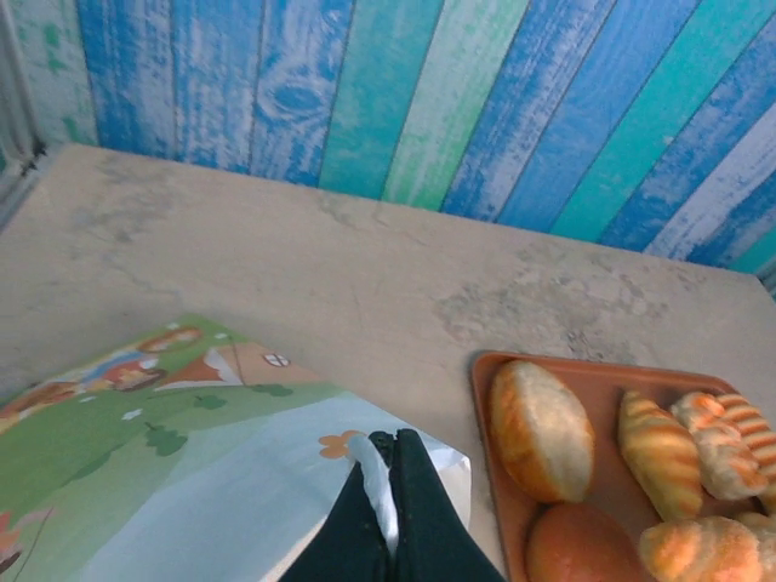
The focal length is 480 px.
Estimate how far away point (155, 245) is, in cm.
51.6
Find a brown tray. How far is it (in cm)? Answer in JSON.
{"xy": [597, 384], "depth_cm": 55.7}
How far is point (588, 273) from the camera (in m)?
0.705
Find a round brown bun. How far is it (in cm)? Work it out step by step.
Pixel: (577, 545)
Edge pixels: (529, 542), (631, 542)
Apparent size = 631 - 529 = 102 px
True size ≈ 8.4 cm
Distance from the camera = focal length × true size / apparent size = 480 × 8.4 / 102 = 39.5 cm
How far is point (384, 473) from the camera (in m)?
0.074
